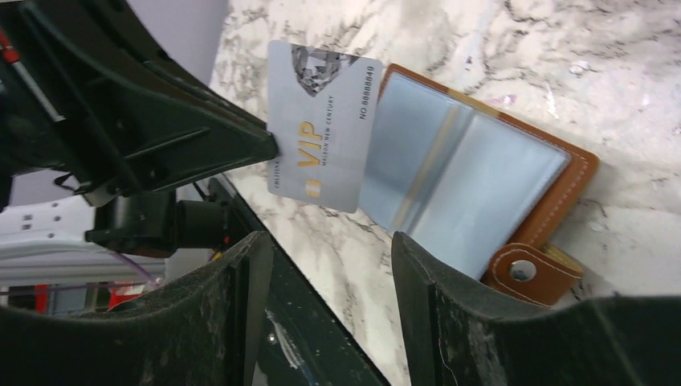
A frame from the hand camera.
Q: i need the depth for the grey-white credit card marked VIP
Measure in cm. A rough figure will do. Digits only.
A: 16
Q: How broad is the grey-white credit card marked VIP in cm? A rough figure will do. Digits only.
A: 5
